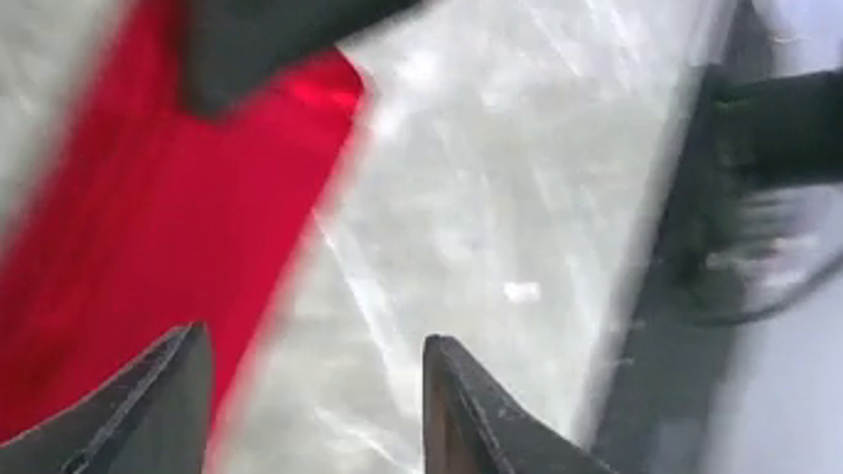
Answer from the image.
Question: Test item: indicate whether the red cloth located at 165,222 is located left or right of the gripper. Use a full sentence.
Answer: To line up with the red cloth located at 165,222, the gripper must shift left.

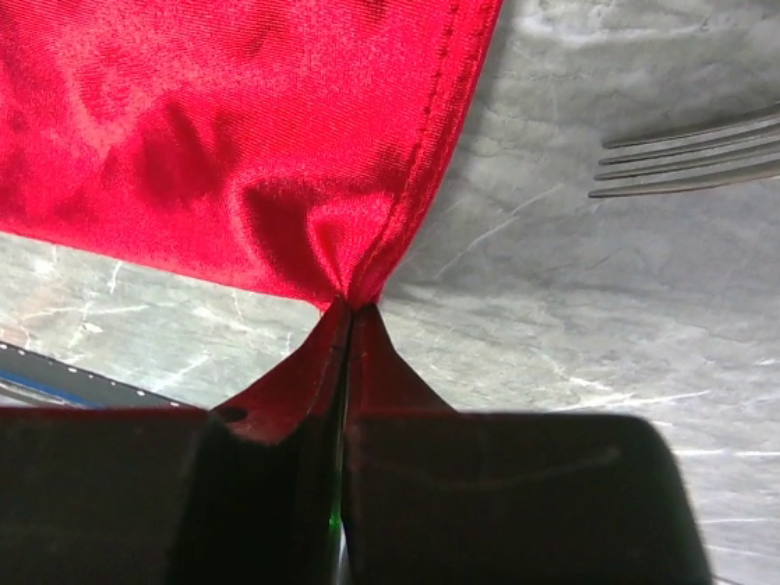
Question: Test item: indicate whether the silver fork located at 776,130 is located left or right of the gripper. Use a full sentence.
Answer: To line up with the silver fork located at 776,130, the gripper must shift right.

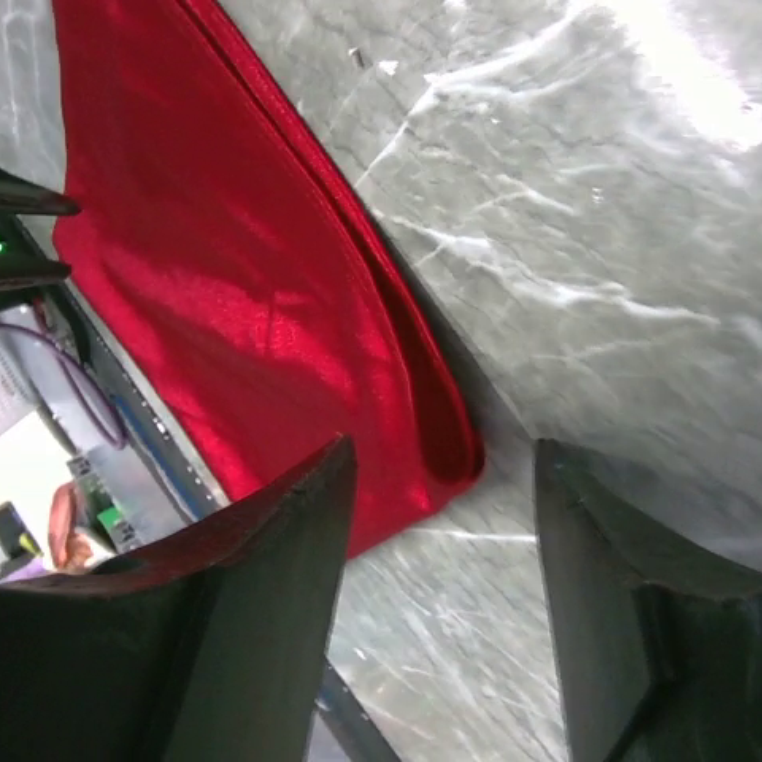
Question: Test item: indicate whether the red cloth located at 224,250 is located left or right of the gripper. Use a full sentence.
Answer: To line up with the red cloth located at 224,250, the gripper must shift left.

